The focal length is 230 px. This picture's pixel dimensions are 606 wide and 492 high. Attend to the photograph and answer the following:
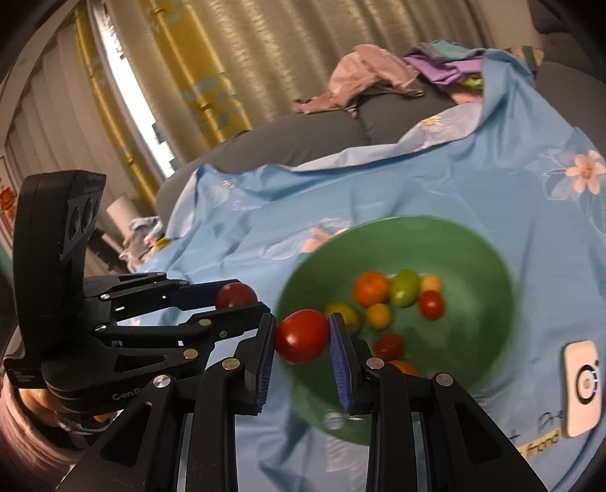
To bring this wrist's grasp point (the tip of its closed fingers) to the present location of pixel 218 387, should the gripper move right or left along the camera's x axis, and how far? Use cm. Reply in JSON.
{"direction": "left", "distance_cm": 2.8}

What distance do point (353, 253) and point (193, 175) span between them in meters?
0.59

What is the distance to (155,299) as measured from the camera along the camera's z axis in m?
0.14

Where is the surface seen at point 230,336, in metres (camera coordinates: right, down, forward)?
(-0.041, 0.044, 0.124)

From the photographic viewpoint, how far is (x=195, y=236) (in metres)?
0.63

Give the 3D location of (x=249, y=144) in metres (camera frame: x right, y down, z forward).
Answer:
(-0.154, -0.338, 0.610)

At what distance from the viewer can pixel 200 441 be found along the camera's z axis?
0.137 ft

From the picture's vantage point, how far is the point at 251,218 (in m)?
0.58

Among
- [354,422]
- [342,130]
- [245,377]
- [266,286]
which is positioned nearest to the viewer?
[245,377]

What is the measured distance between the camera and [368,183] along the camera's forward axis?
47.9cm

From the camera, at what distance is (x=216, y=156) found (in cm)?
63.4

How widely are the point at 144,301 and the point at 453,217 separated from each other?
39.9 centimetres

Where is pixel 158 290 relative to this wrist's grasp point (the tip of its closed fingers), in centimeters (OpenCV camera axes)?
(-10.1, -1.5, 1.0)

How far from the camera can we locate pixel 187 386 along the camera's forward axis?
0.07 metres

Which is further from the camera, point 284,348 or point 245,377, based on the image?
point 284,348

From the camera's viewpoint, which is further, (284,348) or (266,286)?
(266,286)

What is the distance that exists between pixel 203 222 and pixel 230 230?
0.561 ft

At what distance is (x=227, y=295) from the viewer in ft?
0.51

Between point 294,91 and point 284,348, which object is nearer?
point 284,348

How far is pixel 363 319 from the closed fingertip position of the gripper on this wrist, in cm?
13.4

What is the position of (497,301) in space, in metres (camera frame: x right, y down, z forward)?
(0.161, 0.034, 0.140)

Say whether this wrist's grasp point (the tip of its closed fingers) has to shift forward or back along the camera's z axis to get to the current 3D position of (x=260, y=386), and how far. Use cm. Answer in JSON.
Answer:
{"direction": "back", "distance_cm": 5.7}

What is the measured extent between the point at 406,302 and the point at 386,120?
19.23 inches

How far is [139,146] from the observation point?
87.8 cm

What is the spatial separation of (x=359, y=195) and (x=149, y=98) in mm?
1130

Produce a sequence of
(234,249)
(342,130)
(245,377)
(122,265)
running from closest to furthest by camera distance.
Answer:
(245,377)
(234,249)
(342,130)
(122,265)

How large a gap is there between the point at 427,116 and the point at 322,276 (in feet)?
1.67
